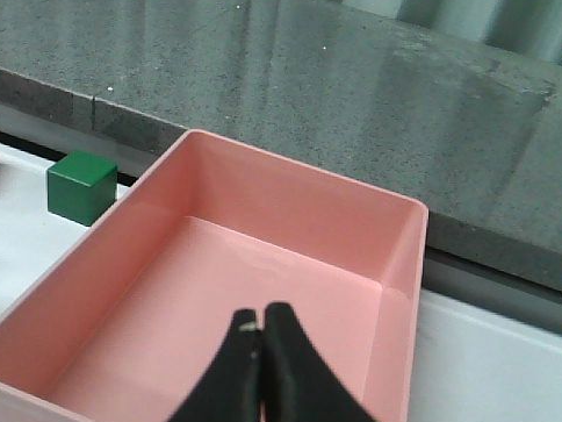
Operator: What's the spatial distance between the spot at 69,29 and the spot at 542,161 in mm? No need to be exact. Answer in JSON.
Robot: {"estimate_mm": 599}
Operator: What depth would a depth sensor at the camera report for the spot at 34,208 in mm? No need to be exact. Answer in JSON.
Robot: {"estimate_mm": 566}
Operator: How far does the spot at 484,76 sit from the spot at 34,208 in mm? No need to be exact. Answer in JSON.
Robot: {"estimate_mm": 707}
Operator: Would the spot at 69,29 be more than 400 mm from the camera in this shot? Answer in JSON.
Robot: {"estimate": true}
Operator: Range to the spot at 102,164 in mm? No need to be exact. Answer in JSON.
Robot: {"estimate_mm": 566}
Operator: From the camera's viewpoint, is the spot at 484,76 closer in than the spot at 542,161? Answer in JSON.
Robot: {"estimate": false}
